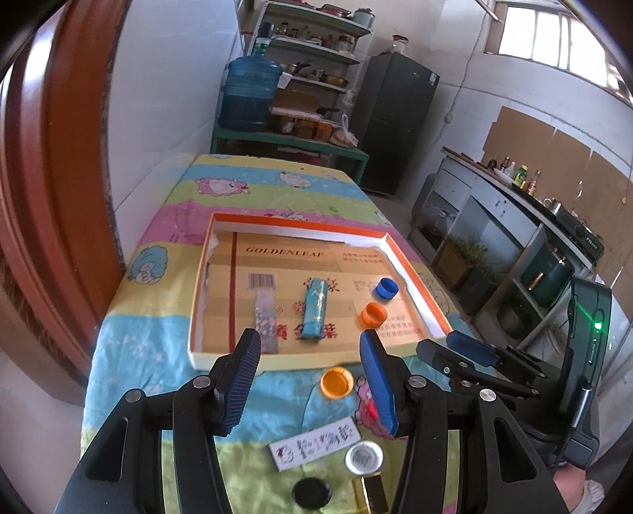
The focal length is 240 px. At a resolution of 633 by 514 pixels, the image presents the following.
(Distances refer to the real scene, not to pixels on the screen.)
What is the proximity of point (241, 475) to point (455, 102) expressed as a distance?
2726 millimetres

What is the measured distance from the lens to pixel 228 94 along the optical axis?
2.873 feet

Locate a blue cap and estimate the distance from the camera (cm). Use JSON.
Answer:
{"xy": [385, 288], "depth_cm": 34.2}

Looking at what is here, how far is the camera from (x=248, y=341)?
106 mm

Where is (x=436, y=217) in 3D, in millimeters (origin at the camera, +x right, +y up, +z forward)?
(891, 381, 1555)

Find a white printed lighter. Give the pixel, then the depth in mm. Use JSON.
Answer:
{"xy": [315, 443], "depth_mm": 160}

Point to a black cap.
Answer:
(311, 493)

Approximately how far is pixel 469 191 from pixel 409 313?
1293 mm

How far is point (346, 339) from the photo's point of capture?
263 millimetres

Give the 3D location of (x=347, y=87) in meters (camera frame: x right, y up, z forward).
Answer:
(0.328, 1.700, 1.774)

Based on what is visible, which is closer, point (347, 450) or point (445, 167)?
point (347, 450)

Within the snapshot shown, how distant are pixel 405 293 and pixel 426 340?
179mm

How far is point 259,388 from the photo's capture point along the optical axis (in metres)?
0.195

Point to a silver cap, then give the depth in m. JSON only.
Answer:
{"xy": [364, 458], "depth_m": 0.157}

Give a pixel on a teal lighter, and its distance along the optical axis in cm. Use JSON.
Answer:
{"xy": [315, 308], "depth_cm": 26.8}

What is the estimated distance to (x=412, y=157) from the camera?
2.254m

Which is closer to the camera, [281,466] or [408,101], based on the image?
[281,466]

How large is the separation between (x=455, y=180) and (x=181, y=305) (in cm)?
160.4

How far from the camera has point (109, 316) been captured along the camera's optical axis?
0.194 m

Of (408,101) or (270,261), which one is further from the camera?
(408,101)

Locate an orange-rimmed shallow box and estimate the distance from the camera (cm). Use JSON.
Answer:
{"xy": [419, 305], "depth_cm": 33.2}

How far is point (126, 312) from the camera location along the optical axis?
0.671ft

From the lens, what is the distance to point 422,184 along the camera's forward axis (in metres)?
2.171
